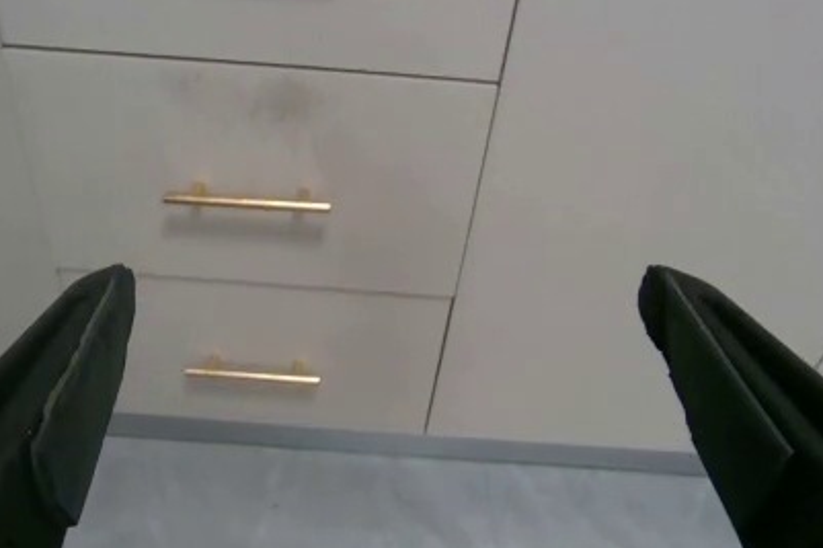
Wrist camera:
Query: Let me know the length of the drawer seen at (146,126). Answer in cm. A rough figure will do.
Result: 38 centimetres
